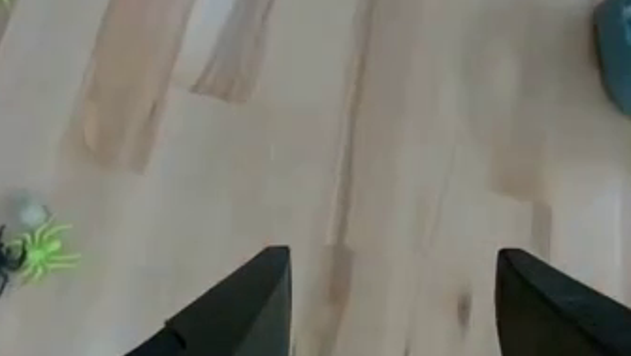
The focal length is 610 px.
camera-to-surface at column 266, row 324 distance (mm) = 82
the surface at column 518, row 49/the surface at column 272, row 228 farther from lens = surface at column 518, row 49
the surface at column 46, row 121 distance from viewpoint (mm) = 308
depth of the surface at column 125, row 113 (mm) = 316
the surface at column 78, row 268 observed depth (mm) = 288
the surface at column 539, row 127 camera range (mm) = 355
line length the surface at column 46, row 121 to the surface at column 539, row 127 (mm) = 269
